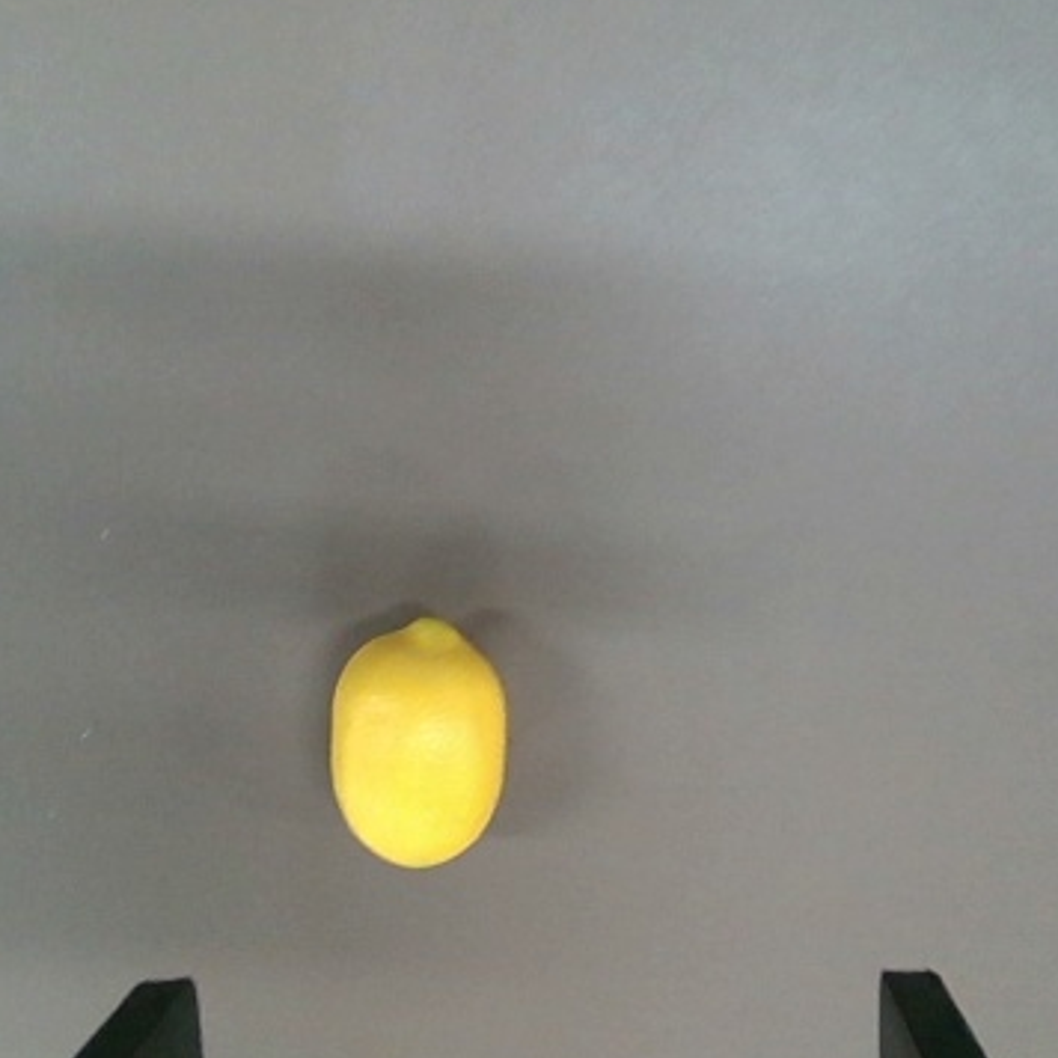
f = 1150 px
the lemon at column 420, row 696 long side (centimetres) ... 9.0
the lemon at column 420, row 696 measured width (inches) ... 2.3
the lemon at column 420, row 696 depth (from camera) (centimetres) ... 39.4
